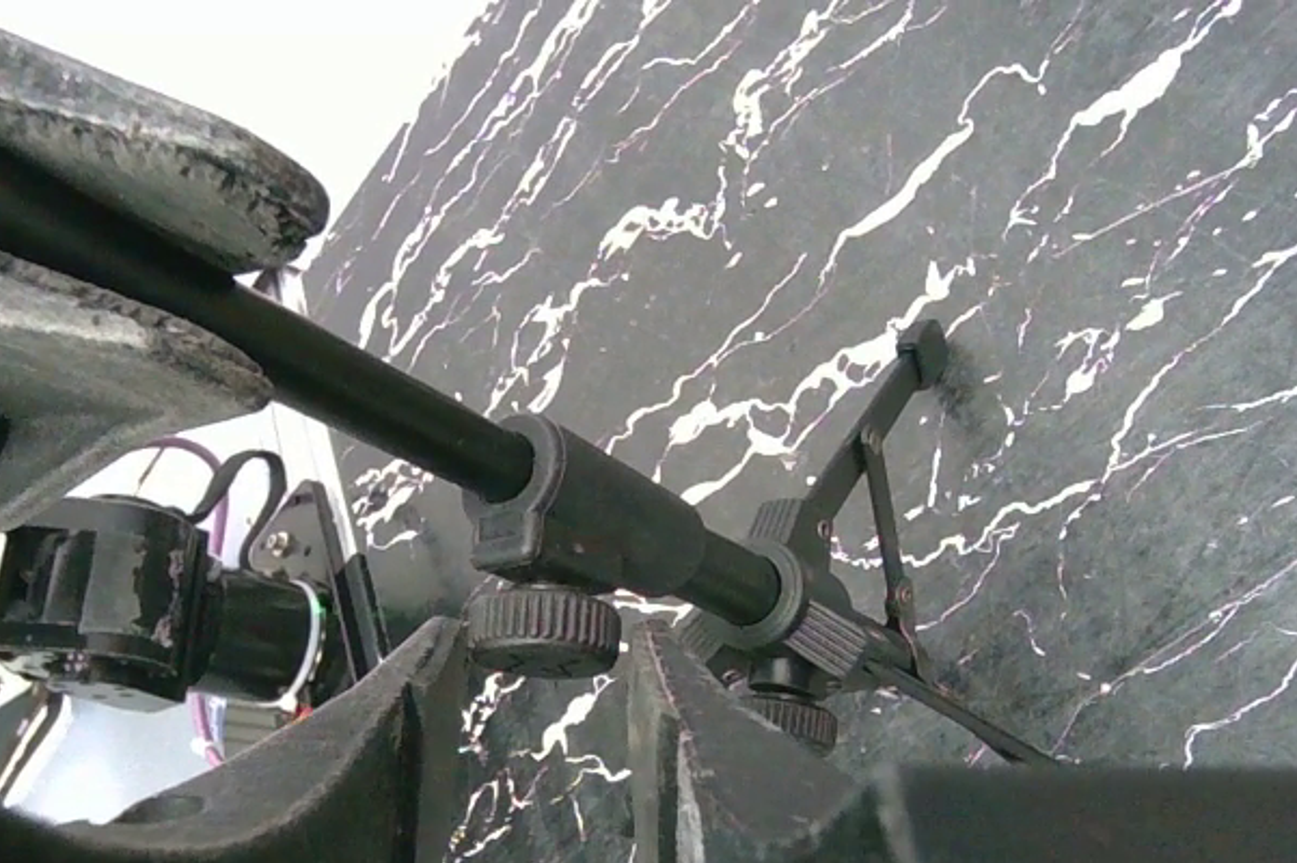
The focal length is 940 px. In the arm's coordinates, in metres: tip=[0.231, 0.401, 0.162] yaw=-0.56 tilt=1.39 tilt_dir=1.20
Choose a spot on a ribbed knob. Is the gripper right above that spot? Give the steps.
Ribbed knob: pixel (540, 626)
Going straight down, the gripper lands at: (541, 638)
Error right in the image ≈ 0.013 m
Error up in the image ≈ -0.004 m
Image right, in the arm's axes = (cos(yaw), sin(yaw)) = (cos(-0.56), sin(-0.56)) = (0.847, -0.531)
Image up, in the arm's axes = (-sin(yaw), cos(yaw)) = (0.531, 0.847)
Move = error right × image right + error up × image up = 0.013 × (0.847, -0.531) + (-0.004) × (0.531, 0.847) = (0.009, -0.010) m
New position = tip + move = (0.231, 0.401) + (0.009, -0.010) = (0.240, 0.391) m
Distance to move = √(0.009² + (-0.010)²) = 0.013 m
Lined up (within 0.02 m)? 0.013 < 0.02, so yes
